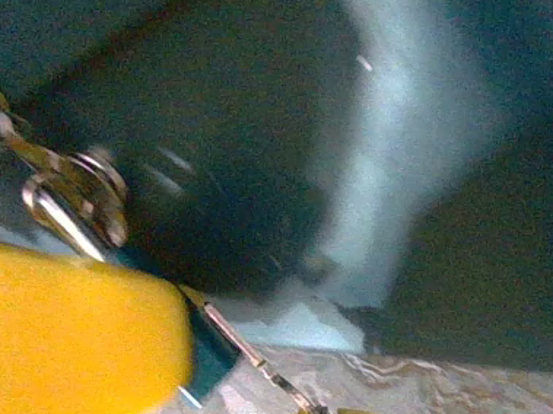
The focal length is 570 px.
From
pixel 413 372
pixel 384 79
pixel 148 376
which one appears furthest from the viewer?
pixel 413 372

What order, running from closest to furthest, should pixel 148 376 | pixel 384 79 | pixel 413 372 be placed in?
pixel 384 79 < pixel 148 376 < pixel 413 372

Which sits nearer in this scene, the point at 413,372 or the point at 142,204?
the point at 142,204

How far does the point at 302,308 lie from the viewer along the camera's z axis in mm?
86

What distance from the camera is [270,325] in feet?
0.30

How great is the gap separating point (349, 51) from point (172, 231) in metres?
0.05

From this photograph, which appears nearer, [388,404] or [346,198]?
[346,198]

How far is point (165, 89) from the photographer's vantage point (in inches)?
2.75

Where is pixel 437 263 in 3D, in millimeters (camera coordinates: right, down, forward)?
(19, 7, 67)

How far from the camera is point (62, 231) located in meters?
0.09

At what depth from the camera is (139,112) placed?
0.248ft

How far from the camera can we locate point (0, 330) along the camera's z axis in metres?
0.07

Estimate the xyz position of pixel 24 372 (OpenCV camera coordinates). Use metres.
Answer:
(-0.029, 0.019, 0.067)

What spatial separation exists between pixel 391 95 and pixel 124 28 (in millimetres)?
31

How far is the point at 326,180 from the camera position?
2.63 inches

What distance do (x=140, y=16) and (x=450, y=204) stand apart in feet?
0.13

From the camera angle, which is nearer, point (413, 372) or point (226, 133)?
point (226, 133)

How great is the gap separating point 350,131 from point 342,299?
0.095 feet

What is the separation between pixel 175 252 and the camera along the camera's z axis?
0.09 m

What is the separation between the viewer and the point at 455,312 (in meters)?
0.07

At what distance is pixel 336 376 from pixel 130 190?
107 mm

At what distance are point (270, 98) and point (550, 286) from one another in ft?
0.12

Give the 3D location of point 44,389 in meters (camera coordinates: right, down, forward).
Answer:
(-0.027, 0.022, 0.068)
